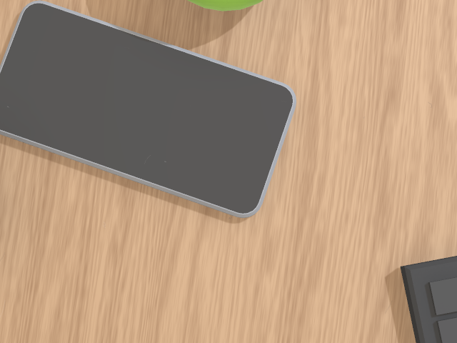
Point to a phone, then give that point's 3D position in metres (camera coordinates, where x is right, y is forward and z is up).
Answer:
(143, 108), at (-0.044, 0.410, 0.032)

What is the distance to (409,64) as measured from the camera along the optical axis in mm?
421

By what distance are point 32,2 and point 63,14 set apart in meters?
0.02

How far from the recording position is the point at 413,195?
414 millimetres

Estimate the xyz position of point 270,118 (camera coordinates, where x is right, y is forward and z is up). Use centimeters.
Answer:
(2.1, 40.9, 2.7)

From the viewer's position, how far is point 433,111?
0.42m

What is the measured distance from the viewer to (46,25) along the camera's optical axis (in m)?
0.41

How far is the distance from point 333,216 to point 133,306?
11.2 cm

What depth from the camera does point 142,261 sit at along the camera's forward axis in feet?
1.34

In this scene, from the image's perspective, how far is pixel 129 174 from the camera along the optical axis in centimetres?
40.6

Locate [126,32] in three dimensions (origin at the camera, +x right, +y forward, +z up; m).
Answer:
(-0.053, 0.414, 0.072)

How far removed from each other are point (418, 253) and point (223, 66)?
0.14 metres

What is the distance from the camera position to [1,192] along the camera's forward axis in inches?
16.28

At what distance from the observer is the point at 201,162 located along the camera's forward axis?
0.41 m

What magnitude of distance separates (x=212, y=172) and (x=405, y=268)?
10.7cm
